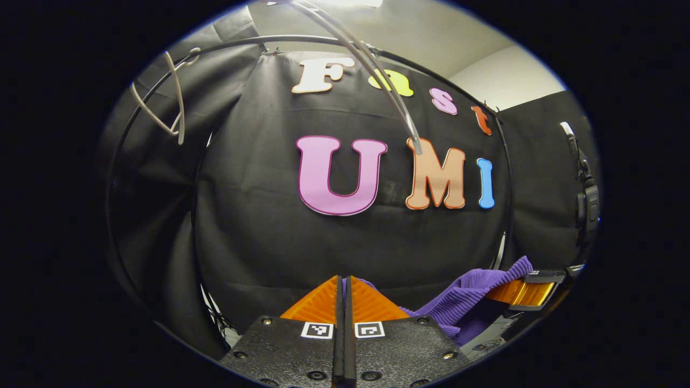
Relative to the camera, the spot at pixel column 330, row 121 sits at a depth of 543 millimetres.
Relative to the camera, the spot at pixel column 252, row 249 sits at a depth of 433 millimetres.
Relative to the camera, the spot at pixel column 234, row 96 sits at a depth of 431 millimetres.
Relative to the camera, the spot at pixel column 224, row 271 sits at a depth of 391 millimetres.
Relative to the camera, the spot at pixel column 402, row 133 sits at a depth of 574 millimetres.
